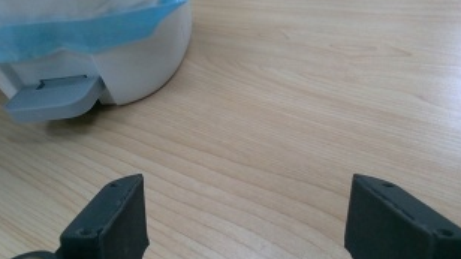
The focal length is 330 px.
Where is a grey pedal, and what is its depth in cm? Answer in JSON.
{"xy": [51, 96], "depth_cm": 23.2}
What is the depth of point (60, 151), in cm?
23.7
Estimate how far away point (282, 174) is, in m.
0.187
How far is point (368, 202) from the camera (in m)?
0.089
